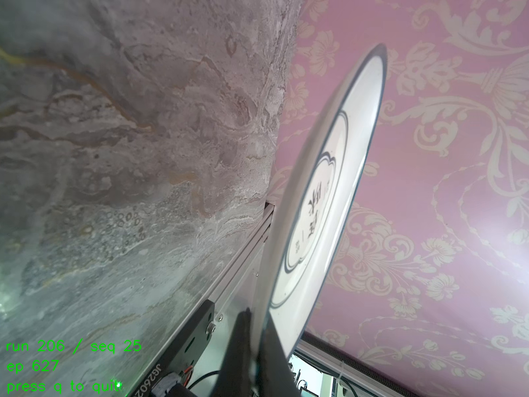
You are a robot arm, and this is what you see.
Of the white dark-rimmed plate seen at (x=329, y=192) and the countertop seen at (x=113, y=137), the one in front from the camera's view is the countertop.
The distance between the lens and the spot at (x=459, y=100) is 28.4 cm.
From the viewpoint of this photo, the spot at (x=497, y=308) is 36.1 cm away.
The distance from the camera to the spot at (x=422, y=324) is 42.0 cm.
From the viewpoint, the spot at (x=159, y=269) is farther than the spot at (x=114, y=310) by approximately 2.8 cm.
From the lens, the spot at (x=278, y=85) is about 25.9 cm away.
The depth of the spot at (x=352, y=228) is 39.3 cm.
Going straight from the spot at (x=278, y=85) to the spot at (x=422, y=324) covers 46.2 cm.
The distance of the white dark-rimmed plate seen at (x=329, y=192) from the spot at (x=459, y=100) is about 27.3 cm.
